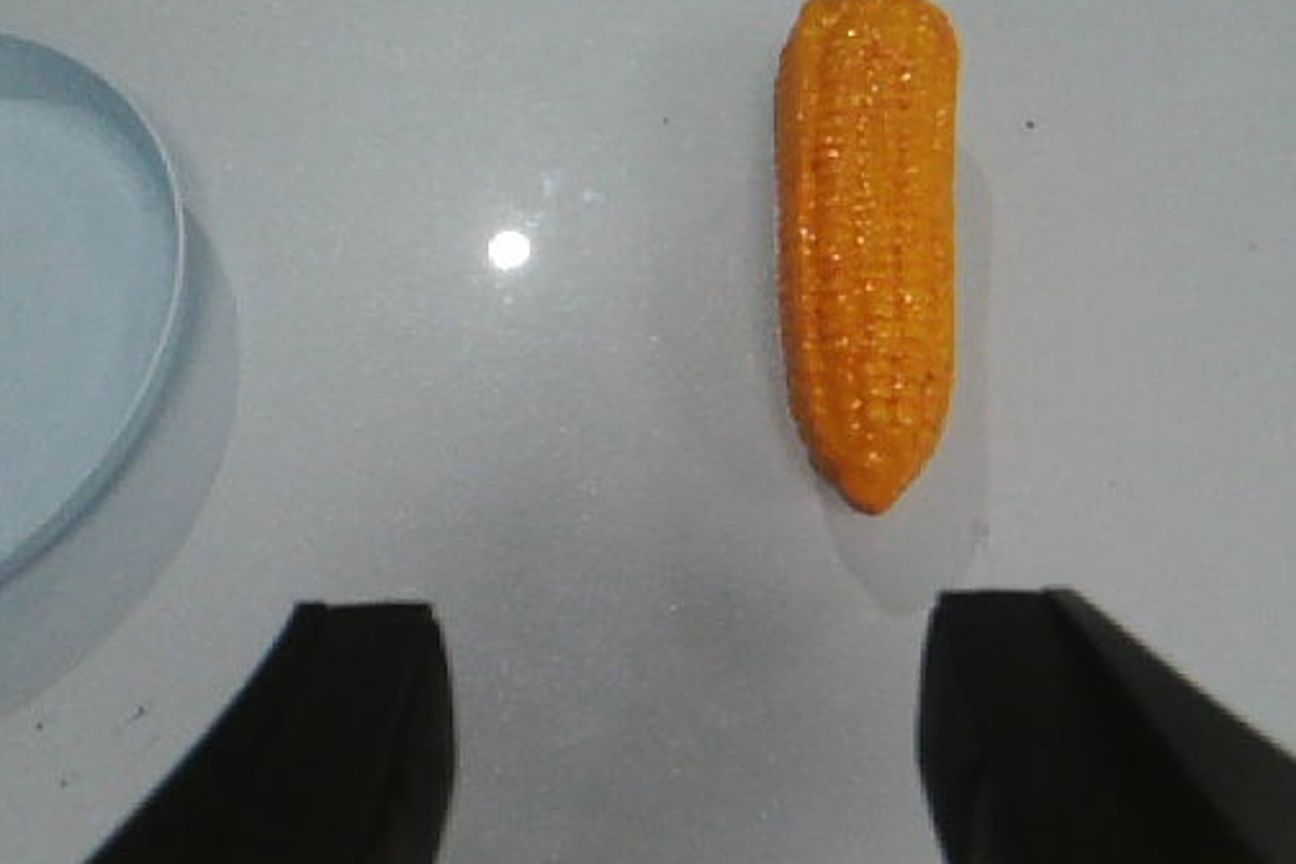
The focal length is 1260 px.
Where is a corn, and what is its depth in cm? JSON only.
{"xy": [873, 57], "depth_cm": 30.6}
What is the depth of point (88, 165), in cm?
36.1
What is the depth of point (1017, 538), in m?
0.294
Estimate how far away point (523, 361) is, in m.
0.324
